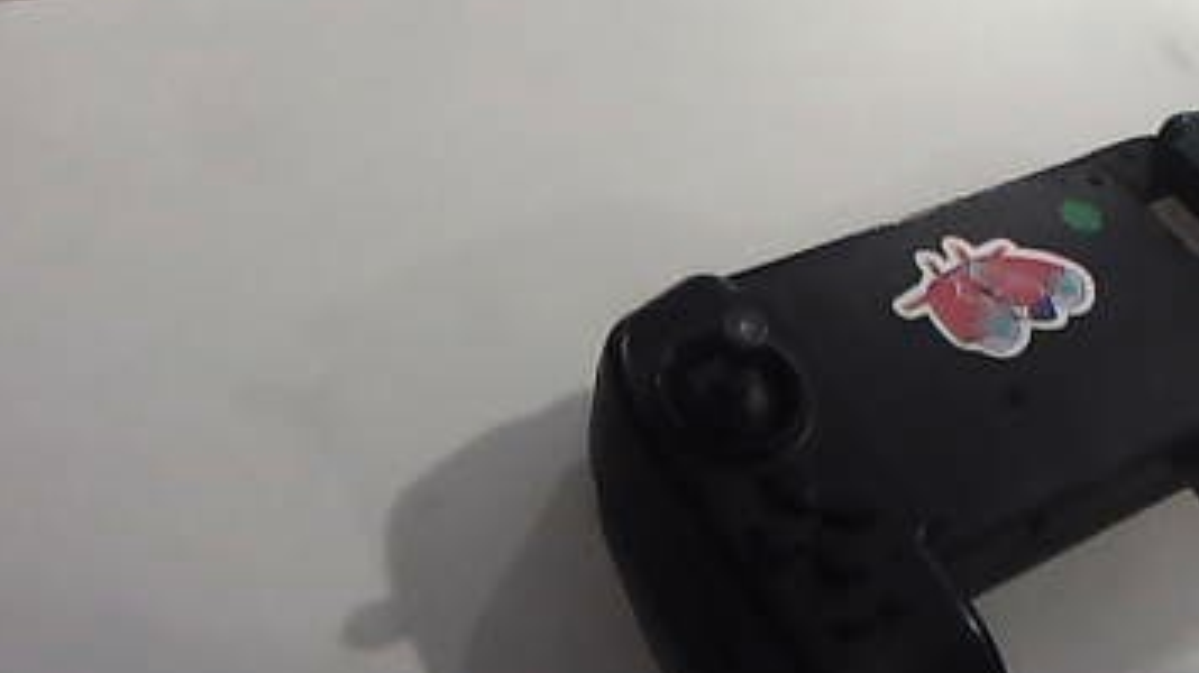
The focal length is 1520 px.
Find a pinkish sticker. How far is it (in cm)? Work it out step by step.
Pixel: (995, 291)
Endpoints: (920, 274), (1071, 320)
Size in pixels = √((1071 − 920)² + (320 − 274)²) = 158 px
Physical size ≈ 3.6 cm
Distance = focal length × physical size / size in pixels = 1520 × 3.6 / 158 = 34.6 cm
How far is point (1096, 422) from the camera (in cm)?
32.7
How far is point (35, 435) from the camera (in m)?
0.299
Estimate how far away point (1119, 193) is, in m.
0.381
